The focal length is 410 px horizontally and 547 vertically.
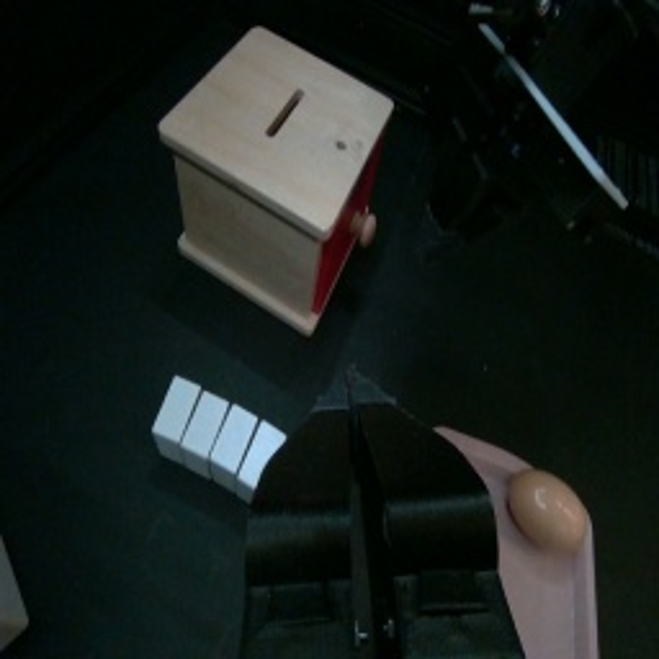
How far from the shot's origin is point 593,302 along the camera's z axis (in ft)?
1.548

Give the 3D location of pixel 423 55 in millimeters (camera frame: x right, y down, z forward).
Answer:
(144, -325, 626)

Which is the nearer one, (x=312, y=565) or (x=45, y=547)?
(x=312, y=565)

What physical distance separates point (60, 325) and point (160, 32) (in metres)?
0.335

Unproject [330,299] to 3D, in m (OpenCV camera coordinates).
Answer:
(0.000, -0.025, 0.408)

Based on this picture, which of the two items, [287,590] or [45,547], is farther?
[45,547]

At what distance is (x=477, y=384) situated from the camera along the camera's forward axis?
1.300ft

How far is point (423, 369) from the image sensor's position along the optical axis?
15.47 inches

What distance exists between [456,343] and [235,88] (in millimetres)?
275

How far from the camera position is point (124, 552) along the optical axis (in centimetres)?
28.7

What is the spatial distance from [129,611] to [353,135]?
31.7 centimetres

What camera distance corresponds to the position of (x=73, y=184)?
41.2 cm

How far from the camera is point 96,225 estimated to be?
39.7cm

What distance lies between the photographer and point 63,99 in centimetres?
43.5

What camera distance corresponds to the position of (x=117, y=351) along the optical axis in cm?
34.7

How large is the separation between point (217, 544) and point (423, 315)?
254 mm
